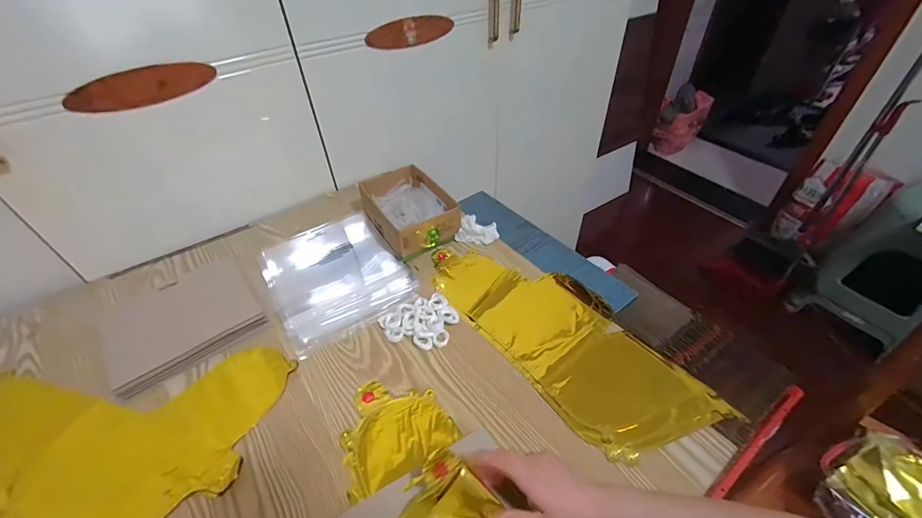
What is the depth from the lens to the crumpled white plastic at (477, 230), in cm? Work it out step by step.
Edges: (458, 230), (499, 236)
Actual span across the view ≈ 7.6 cm
Apparent span = √((499 − 458)² + (236 − 230)²) = 41 px
Focal length ≈ 390 px
Distance from the camera = focal length × actual span ÷ apparent span = 390 × 7.6 ÷ 41 = 72.3 cm
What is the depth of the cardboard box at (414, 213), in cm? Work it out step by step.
Edges: (393, 170), (428, 250)
Actual span across the view ≈ 16.3 cm
Apparent span = √((428 − 393)² + (250 − 170)²) = 87 px
Distance from the camera = focal length × actual span ÷ apparent span = 390 × 16.3 ÷ 87 = 73.1 cm
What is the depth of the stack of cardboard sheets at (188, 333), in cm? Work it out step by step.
Edges: (105, 363), (252, 290)
Actual span across the view ≈ 24.4 cm
Apparent span = √((252 − 105)² + (363 − 290)²) = 164 px
Distance from the camera = focal length × actual span ÷ apparent span = 390 × 24.4 ÷ 164 = 58.0 cm
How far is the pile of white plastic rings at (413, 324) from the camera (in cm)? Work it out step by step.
Edges: (387, 338), (457, 312)
Actual span across the view ≈ 11.0 cm
Apparent span = √((457 − 387)² + (338 − 312)²) = 75 px
Distance from the camera = focal length × actual span ÷ apparent span = 390 × 11.0 ÷ 75 = 57.2 cm
